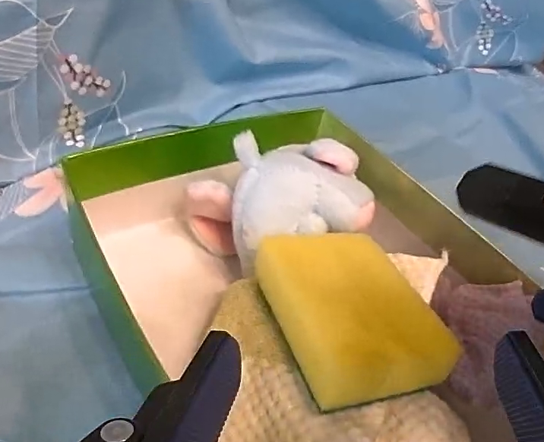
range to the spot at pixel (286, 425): 180 millimetres
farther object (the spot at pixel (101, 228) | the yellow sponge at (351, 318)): The spot at pixel (101, 228)
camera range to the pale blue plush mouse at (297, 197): 258 millimetres
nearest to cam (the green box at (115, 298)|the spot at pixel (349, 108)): The green box at (115, 298)
